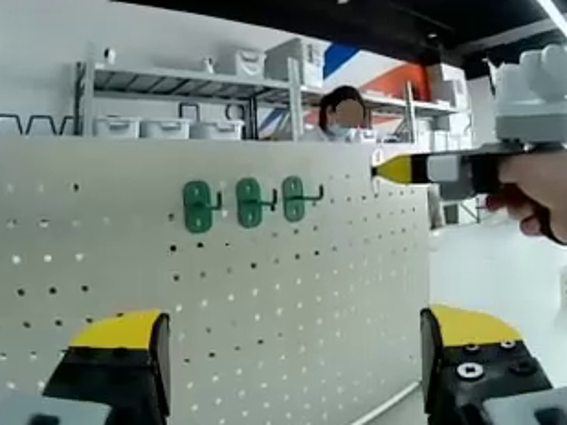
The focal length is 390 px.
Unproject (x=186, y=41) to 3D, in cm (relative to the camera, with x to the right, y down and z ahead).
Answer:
(-82.2, -139.0, 291.1)

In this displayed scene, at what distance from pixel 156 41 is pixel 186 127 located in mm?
1007

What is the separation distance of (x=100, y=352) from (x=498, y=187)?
0.28m

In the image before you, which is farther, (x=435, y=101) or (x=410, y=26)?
(x=435, y=101)

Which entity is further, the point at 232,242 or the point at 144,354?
the point at 232,242

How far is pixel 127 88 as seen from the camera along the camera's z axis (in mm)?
2515

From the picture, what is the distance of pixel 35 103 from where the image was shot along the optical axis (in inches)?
88.23

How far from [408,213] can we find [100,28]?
2.87 meters

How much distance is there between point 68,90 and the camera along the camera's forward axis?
2.38 metres

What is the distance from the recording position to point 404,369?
1.684 ft

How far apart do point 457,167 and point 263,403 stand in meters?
0.29

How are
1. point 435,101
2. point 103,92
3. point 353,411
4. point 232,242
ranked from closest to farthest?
1. point 232,242
2. point 353,411
3. point 103,92
4. point 435,101

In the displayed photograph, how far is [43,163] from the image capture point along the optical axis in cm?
24.4

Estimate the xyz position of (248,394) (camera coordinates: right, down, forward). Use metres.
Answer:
(-0.034, 0.184, 0.357)

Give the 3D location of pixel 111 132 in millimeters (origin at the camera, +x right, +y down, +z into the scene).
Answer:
(-982, -416, 2015)

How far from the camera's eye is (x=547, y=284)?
32.46 inches

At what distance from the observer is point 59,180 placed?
0.826 feet

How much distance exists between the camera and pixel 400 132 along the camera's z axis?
4053mm

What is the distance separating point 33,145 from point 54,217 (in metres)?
0.05

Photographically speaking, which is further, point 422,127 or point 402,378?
point 422,127

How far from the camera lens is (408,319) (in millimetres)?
511

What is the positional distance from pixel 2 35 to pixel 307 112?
2.73 m

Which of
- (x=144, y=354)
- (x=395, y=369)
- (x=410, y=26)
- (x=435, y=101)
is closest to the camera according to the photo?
(x=144, y=354)
